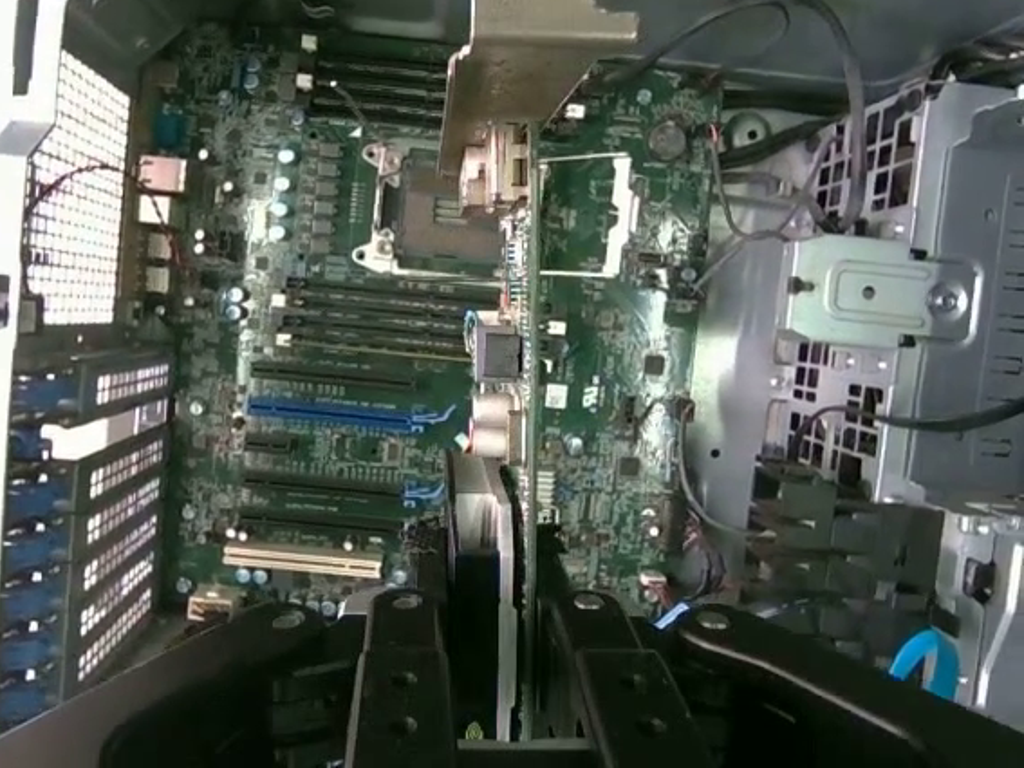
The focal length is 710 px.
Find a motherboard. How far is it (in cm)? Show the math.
Pixel: (327, 280)
Endpoints: (159, 315), (690, 361)
Span in the image = sqrt((690 - 159)**2 + (361 - 315)**2) = 533 px
Physical span ~ 29.5 cm
Distance from the camera = focal length * physical span / span in the image = 710 * 29.5 / 533 = 39.3 cm
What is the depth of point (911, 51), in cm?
33.9
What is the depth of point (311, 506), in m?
0.40
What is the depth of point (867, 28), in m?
0.32
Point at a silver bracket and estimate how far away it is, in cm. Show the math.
Pixel: (853, 290)
Endpoints: (782, 284), (973, 303)
Span in the image = sqrt((973 - 782)**2 + (303 - 284)**2) = 192 px
Physical span ~ 9.1 cm
Distance from the camera = focal length * physical span / span in the image = 710 * 9.1 / 192 = 33.7 cm
